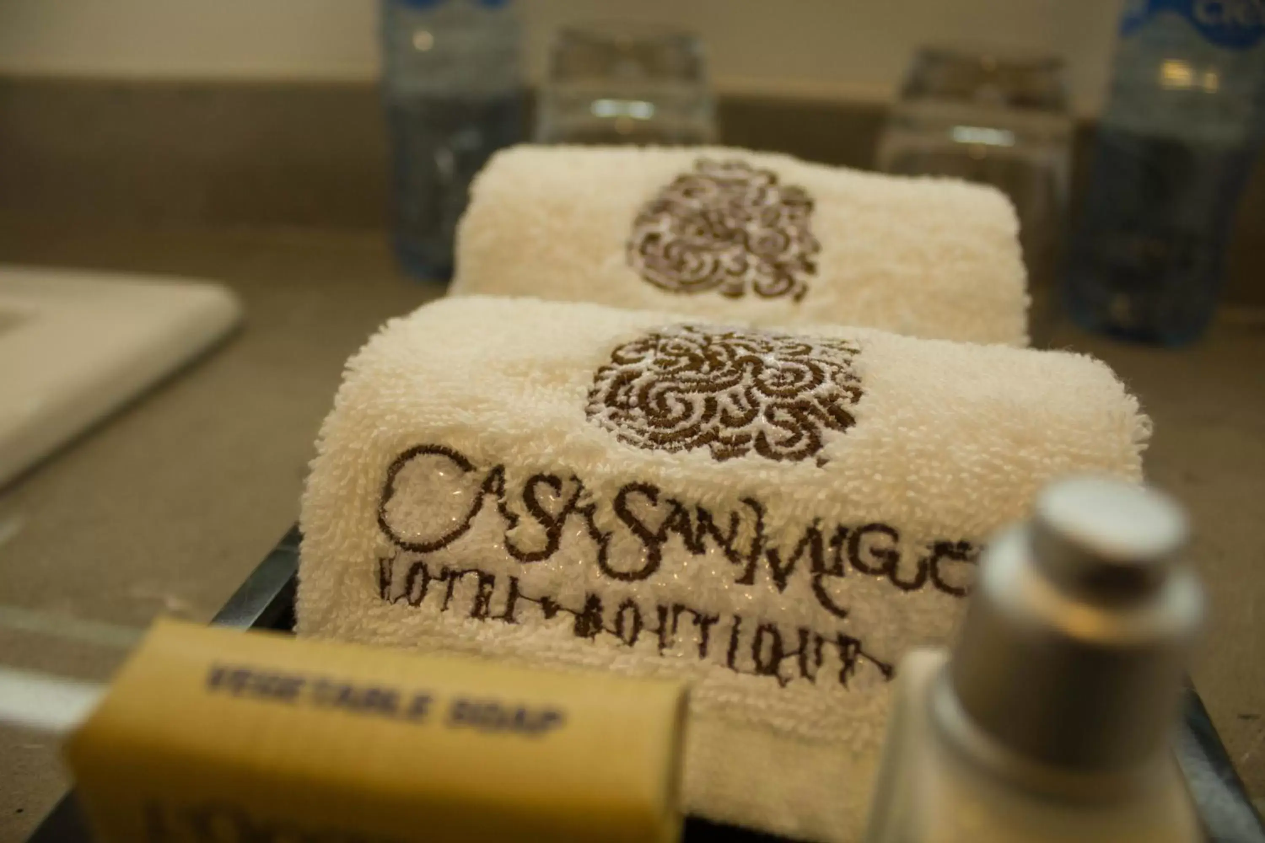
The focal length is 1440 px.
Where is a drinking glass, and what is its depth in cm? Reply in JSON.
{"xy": [992, 143], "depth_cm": 48.7}
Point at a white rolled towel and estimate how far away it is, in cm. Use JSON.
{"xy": [744, 242], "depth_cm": 35.4}
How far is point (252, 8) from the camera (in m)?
0.544
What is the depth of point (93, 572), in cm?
36.9
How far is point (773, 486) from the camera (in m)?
0.273
